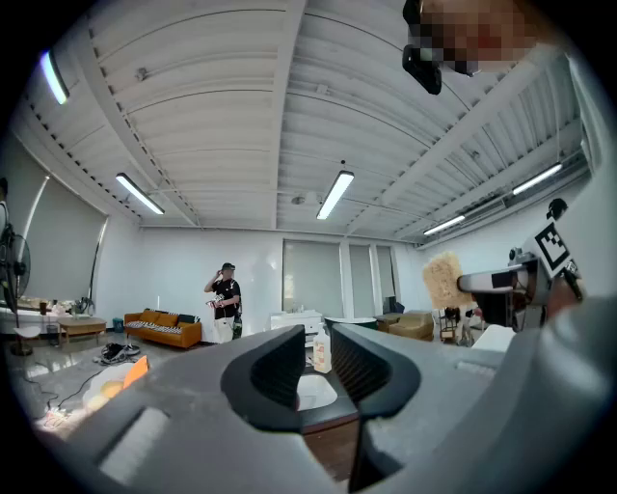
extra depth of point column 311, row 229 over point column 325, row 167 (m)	1.57
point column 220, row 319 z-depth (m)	1.80
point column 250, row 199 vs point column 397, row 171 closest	point column 397, row 171
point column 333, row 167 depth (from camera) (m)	1.76
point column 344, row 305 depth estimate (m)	3.28
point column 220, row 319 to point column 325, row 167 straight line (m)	2.59
